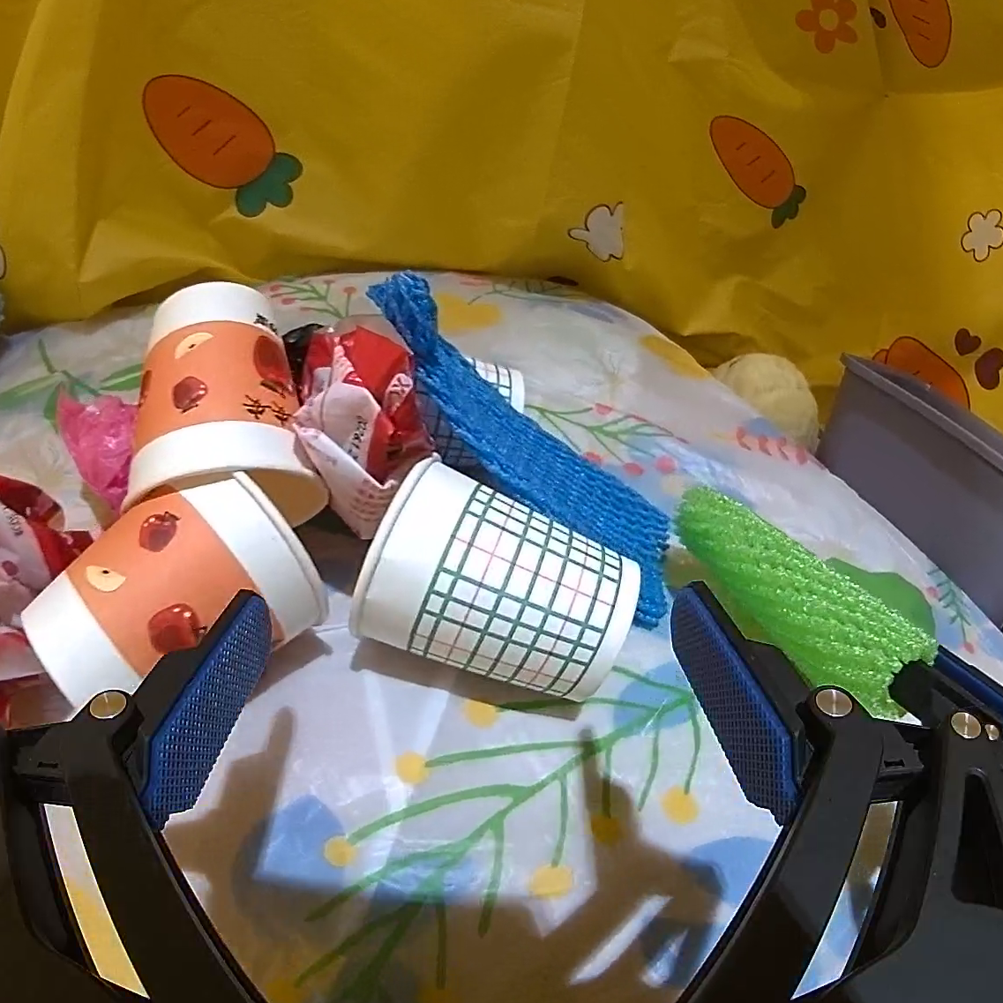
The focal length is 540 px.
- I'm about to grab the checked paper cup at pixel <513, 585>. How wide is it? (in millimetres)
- ~54 mm
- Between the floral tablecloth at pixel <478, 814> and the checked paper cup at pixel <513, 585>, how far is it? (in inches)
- ~2.8 in
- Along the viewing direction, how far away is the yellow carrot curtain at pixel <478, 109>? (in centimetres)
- ~35.3 cm
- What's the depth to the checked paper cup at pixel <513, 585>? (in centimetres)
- ~14.6 cm
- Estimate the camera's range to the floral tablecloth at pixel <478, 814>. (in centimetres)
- ~13.1 cm
